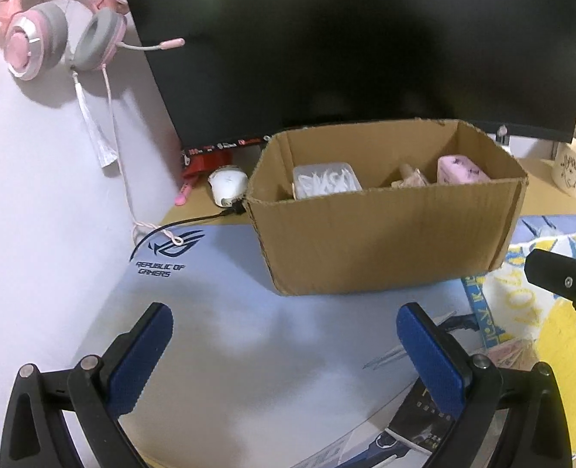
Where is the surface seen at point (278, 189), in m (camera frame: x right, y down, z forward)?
(-0.010, -0.047, 0.282)

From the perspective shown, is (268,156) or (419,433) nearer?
(419,433)

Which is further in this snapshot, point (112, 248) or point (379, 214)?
point (112, 248)

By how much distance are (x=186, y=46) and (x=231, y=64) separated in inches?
2.43

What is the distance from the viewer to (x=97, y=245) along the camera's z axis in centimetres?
30.6

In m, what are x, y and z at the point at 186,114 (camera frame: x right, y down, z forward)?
(-0.130, -0.154, 0.301)

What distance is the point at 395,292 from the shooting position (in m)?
0.223

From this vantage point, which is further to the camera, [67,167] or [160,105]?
[160,105]

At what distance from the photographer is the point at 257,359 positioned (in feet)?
0.661

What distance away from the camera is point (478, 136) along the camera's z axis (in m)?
0.216

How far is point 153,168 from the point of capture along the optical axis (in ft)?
1.396

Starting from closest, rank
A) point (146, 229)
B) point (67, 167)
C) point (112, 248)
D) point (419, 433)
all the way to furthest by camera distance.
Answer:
point (419, 433) → point (67, 167) → point (112, 248) → point (146, 229)

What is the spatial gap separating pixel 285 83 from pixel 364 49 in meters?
0.096

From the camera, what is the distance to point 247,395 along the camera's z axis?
0.178 meters

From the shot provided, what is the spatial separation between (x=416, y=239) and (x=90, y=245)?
1.265ft

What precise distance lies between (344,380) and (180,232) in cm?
29.7

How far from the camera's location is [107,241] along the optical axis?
0.324 metres

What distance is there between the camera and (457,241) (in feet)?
0.571

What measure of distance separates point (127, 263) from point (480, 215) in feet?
1.446

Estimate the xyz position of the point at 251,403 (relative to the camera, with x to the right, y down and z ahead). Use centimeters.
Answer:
(-2.7, 13.0, 17.2)

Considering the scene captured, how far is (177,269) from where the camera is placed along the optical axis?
30.5 centimetres

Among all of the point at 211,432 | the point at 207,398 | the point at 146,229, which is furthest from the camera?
the point at 146,229

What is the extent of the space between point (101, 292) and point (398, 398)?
0.378 m
